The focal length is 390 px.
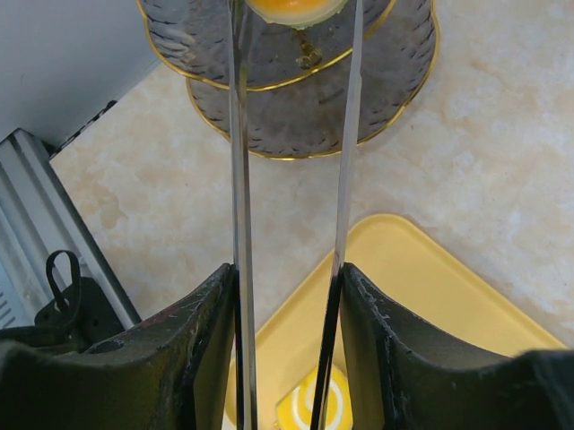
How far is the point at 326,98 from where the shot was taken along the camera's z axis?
0.373m

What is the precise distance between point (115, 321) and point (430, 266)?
28.9cm

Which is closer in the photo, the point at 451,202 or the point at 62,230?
the point at 451,202

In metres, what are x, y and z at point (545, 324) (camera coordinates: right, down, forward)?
(0.197, 0.084, 0.286)

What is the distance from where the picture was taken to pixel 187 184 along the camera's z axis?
39.1cm

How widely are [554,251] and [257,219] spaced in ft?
0.818

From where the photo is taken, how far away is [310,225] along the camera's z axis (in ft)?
1.150

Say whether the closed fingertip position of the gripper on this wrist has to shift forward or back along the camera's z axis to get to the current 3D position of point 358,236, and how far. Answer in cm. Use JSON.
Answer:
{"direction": "forward", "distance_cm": 18.4}

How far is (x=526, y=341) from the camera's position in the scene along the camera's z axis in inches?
11.16

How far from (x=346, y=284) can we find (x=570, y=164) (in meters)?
0.290

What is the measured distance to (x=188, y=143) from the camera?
403 millimetres

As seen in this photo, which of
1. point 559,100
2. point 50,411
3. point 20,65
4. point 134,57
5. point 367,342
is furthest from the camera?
point 134,57

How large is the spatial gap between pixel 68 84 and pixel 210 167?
0.216m

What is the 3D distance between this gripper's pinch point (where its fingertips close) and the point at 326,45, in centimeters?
16.0

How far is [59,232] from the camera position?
0.413 metres

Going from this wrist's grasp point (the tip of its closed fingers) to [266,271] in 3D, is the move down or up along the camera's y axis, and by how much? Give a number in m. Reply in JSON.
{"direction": "down", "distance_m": 0.030}

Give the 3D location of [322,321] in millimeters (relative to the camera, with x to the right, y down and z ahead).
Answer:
(30, 89, 324)

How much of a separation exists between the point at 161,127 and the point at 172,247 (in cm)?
13.2

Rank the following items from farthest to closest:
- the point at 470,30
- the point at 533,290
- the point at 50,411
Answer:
the point at 470,30
the point at 533,290
the point at 50,411

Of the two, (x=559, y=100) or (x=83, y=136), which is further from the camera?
(x=83, y=136)

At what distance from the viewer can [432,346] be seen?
2.91 inches

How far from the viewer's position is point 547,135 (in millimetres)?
319

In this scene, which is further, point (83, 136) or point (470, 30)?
point (83, 136)

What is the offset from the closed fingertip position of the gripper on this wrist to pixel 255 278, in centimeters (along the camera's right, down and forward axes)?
(-3.0, 3.6, 20.3)

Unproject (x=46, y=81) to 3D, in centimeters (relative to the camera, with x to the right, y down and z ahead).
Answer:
(-26.9, -15.0, 43.9)

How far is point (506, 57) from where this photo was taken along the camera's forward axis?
344 mm

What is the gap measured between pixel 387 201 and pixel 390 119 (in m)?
0.070
